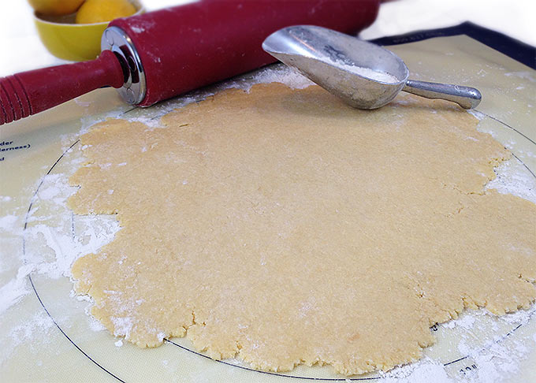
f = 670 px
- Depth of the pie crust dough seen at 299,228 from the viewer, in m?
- 0.423 m
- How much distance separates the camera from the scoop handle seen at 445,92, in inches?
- 20.1 in
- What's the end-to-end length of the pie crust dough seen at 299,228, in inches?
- 11.5 in
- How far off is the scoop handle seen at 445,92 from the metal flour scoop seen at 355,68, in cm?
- 7.0 cm
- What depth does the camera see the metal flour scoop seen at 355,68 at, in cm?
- 51.4 cm
